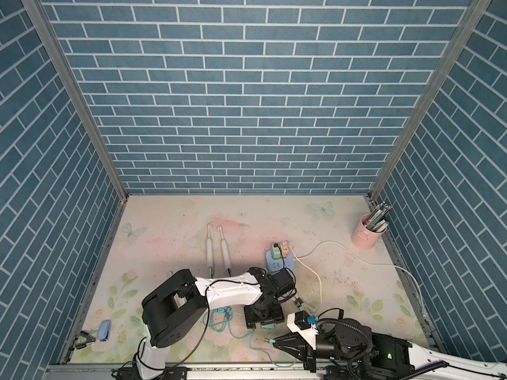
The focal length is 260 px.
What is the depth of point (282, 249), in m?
0.956
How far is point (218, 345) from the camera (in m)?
0.818
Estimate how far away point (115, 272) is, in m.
0.981
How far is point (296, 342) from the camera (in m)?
0.623
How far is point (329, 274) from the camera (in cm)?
98.0
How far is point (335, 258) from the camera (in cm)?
102.4
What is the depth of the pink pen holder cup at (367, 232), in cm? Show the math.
Endpoints: (358, 246), (376, 217)
Actual span ≈ 13.2 cm
Span in pixels = √((376 − 358)² + (246 − 217)²) = 34 px
Distance from the camera = focal length × actual span ÷ span in pixels = 260 × 13.2 ÷ 34 = 100.9 cm
